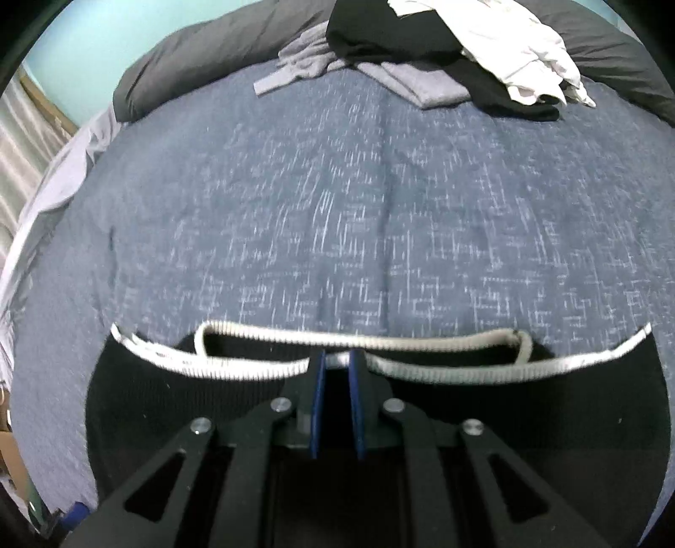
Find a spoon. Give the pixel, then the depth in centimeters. I can't answer that: there isn't a spoon in the photo.
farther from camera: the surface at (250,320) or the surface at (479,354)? the surface at (250,320)
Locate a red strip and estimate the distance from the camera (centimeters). I can't see the red strip here.
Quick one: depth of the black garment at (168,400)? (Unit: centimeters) approximately 11.8 cm
